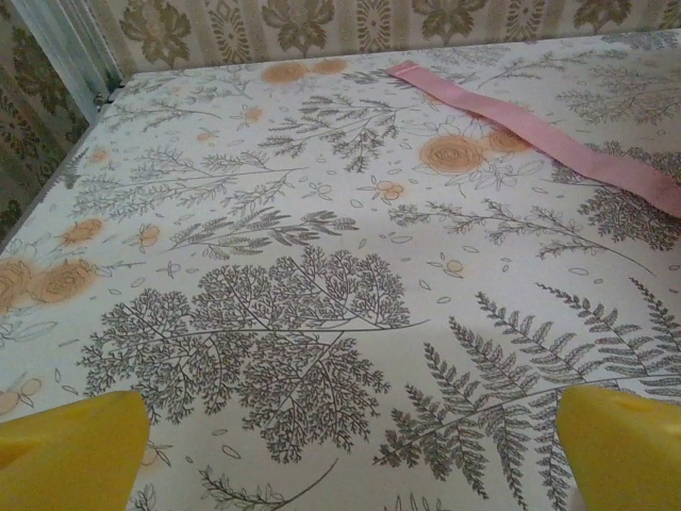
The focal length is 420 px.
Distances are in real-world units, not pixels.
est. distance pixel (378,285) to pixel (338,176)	0.090 metres.
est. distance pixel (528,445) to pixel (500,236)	0.105 metres.
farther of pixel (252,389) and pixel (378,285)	Pixel (378,285).
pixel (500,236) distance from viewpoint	0.218 metres.
